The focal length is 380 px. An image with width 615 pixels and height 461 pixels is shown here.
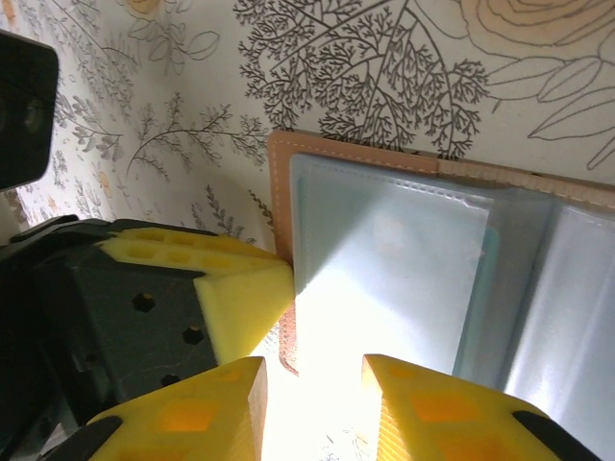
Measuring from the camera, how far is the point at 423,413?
0.064 metres

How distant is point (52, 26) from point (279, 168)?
0.188 metres

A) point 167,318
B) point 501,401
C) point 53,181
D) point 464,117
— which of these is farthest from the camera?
point 53,181

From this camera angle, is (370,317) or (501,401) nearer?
(501,401)

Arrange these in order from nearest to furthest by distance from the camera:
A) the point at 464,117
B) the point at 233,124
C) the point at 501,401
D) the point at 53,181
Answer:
1. the point at 501,401
2. the point at 464,117
3. the point at 233,124
4. the point at 53,181

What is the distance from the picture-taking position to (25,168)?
0.118m

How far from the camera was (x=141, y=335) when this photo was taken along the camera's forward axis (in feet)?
0.359

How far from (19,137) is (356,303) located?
0.114m

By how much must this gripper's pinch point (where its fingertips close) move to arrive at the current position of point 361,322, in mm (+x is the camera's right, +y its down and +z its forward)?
(15, -6, 26)

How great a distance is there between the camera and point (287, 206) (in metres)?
0.133

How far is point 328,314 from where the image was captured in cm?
12.9

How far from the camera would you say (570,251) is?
7.5cm

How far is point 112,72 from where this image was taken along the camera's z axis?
18.7 cm

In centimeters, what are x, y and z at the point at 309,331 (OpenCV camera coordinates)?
(0.0, 3.8, 14.0)

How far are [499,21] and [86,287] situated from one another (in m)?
0.120

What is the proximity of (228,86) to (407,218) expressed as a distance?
0.083m

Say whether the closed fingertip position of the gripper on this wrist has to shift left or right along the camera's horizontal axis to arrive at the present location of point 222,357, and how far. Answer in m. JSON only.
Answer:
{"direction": "left", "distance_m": 0.028}

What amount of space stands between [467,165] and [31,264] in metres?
0.126

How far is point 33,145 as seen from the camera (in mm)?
120

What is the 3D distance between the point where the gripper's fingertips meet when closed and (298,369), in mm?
72

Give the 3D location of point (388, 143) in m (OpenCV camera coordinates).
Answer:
(0.021, -0.023, 0.101)

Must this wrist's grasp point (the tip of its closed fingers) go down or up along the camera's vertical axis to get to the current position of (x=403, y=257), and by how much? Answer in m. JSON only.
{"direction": "up", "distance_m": 0.028}

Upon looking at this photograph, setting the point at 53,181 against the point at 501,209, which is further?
the point at 53,181

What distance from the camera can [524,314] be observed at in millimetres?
87

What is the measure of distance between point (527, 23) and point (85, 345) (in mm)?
139

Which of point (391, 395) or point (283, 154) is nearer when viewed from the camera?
point (391, 395)

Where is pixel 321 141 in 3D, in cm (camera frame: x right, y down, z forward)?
(0.3, -2.7, 11.5)
